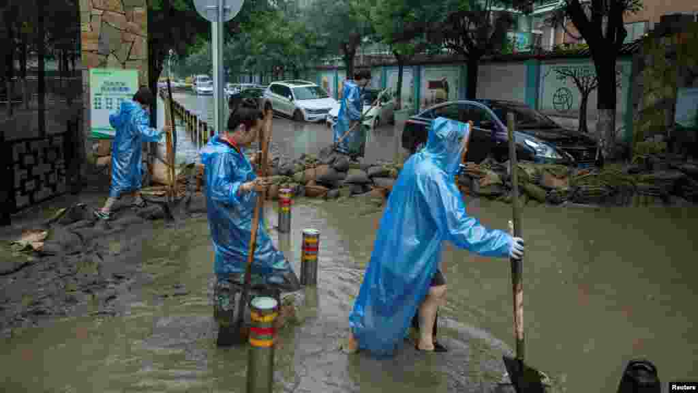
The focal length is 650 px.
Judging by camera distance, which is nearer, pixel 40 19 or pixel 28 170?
pixel 28 170

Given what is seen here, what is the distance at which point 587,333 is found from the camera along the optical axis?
4848mm

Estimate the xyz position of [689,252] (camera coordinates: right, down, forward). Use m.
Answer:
(3.72, 0.61, 7.09)

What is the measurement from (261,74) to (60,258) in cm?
4153

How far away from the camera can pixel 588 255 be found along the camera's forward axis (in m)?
6.97

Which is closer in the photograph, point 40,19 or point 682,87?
point 682,87

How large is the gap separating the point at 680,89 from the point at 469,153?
3929 millimetres

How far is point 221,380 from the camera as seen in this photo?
4000mm

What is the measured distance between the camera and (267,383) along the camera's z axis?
125 inches

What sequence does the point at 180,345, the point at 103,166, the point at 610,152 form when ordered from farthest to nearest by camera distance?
the point at 610,152 → the point at 103,166 → the point at 180,345

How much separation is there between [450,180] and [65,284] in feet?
12.2

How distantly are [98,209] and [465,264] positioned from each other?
4681mm

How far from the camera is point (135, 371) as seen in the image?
409cm

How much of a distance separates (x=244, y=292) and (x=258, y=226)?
1.54 ft

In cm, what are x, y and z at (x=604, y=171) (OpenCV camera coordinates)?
(374, -36, 951)

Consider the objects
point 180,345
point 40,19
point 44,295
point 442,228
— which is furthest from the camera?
point 40,19

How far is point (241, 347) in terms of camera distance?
444cm

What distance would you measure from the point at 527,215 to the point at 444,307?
369 centimetres

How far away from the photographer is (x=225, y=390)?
389 centimetres

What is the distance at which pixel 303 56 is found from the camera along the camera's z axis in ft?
118

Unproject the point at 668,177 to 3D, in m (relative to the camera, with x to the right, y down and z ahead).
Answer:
(4.50, -0.27, 9.15)

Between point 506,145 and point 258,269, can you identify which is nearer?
point 258,269

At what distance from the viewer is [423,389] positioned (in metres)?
3.95
